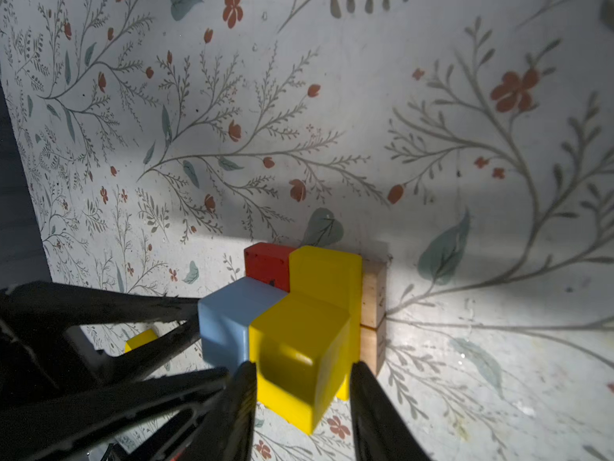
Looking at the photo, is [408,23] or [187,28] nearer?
[408,23]

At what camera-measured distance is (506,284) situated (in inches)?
4.05

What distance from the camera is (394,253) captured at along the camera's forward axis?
12.4 cm

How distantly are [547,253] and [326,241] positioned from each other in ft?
0.292

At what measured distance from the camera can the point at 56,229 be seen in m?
0.393

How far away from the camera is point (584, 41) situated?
0.260ft

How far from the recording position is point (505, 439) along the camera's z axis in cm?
11.5

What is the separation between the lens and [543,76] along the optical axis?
8.5 centimetres

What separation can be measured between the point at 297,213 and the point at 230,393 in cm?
9.1

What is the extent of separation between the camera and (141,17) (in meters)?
0.187

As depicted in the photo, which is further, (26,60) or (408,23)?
(26,60)

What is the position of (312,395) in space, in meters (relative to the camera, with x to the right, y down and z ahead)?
(0.002, 0.050, 0.087)

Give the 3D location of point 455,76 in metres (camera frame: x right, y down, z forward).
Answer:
(0.055, -0.054, 0.098)

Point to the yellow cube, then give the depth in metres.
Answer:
(299, 342), 0.090 metres

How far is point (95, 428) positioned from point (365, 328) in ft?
0.330

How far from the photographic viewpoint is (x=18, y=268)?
481 millimetres

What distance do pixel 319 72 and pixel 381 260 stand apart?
3.51 inches

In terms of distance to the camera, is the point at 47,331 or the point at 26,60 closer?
the point at 47,331
